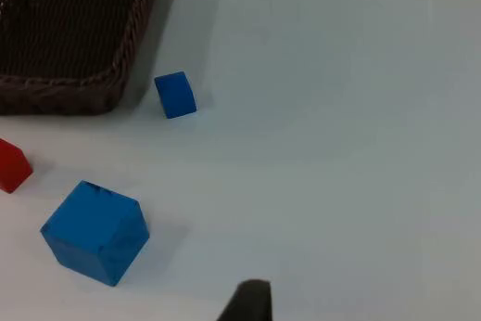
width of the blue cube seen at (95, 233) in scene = 65 mm
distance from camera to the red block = 469 mm
